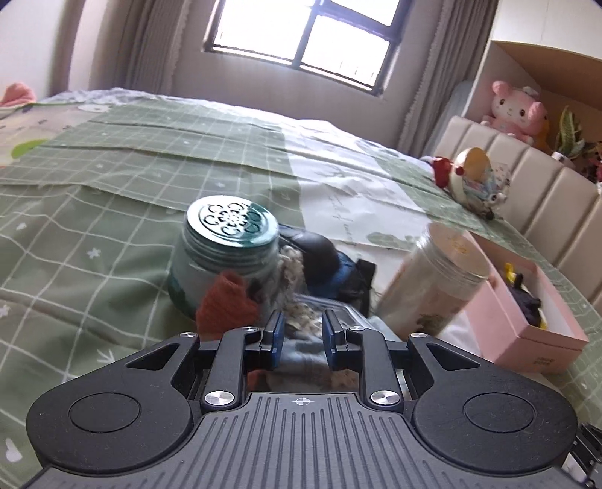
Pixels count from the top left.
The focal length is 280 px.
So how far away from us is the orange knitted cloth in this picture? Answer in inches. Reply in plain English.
Depth: 6.4 inches.

